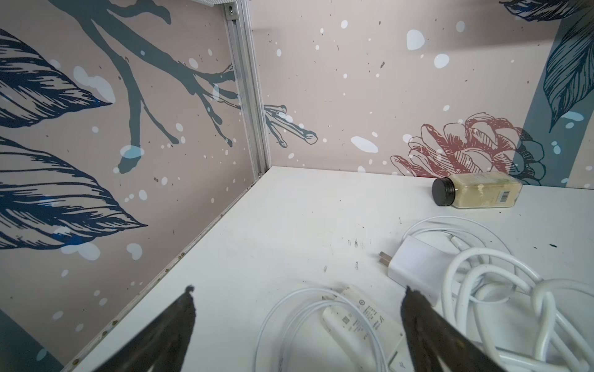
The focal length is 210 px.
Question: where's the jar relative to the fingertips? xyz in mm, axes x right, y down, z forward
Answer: (295, -40, 221)

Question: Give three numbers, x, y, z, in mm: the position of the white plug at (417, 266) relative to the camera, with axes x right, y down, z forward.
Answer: (130, 85, 221)

